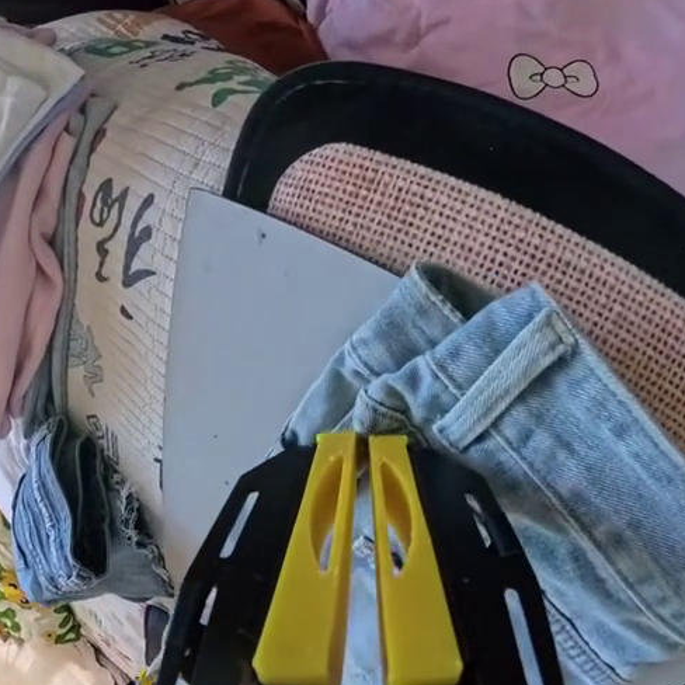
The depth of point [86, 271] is 299 mm.
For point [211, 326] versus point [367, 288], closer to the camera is point [367, 288].
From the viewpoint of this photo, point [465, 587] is 63 mm away.
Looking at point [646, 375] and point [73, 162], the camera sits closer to point [646, 375].
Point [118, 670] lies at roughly 1008 mm from the camera.
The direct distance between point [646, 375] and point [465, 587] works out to 135 mm.
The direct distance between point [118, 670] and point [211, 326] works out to 1635 mm.
